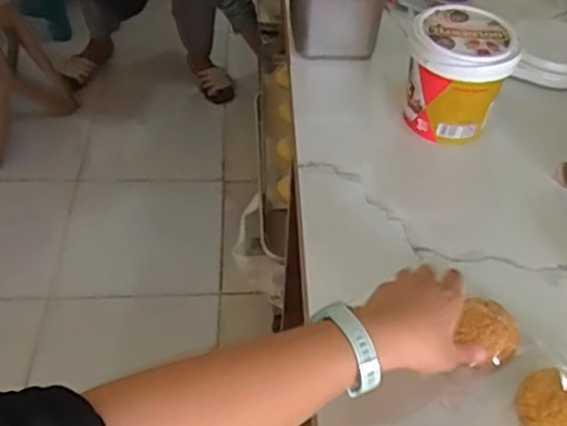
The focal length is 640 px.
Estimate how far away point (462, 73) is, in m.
0.730
